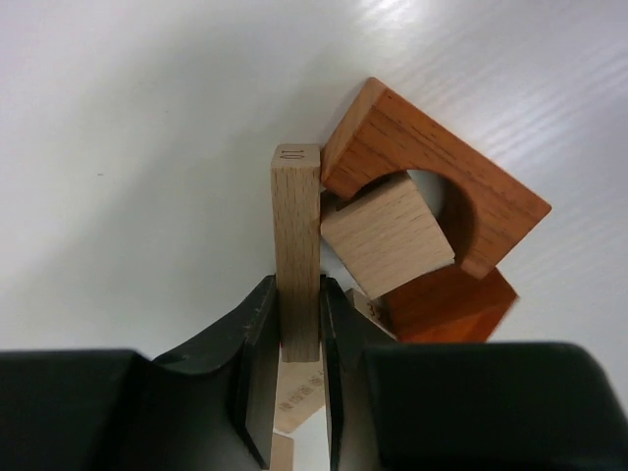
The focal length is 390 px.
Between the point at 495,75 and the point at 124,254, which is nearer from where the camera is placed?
the point at 495,75

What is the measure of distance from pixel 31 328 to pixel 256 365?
139 millimetres

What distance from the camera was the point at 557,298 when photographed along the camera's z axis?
0.516ft

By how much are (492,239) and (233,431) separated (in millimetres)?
90

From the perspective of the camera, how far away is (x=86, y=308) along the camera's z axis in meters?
0.158

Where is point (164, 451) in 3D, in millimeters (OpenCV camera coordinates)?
(-17, 24, 42)

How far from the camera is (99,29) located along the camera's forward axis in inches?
4.34

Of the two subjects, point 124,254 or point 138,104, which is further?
point 124,254

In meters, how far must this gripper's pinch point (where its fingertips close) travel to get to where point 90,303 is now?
0.088

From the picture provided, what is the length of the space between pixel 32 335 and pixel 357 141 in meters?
0.163

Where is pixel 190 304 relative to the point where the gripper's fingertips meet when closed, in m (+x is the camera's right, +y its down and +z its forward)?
(-0.045, 0.010, 0.008)

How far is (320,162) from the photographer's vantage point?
12.1 cm

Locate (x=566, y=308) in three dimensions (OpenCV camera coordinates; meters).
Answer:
(0.104, 0.030, 0.160)

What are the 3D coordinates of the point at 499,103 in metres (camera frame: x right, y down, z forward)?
(0.058, -0.042, 0.121)

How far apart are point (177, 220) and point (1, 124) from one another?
6.1 centimetres

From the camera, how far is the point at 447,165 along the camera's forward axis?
10.5 centimetres

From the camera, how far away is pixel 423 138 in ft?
0.333

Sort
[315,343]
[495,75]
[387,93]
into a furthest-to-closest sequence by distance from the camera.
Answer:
[315,343] → [495,75] → [387,93]

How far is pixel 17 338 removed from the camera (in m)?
0.166

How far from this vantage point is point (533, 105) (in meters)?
0.121

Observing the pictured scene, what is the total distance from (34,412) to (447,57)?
12.4 cm

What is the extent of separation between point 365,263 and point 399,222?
0.056 ft

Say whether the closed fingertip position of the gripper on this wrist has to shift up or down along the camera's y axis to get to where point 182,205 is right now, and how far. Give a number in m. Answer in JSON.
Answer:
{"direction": "up", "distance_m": 0.029}

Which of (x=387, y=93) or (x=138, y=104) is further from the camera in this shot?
(x=138, y=104)

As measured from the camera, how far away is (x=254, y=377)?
76 mm

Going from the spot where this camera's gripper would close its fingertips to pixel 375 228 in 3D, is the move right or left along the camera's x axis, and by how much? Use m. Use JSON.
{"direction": "right", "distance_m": 0.024}

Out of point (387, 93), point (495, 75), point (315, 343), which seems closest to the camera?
point (387, 93)
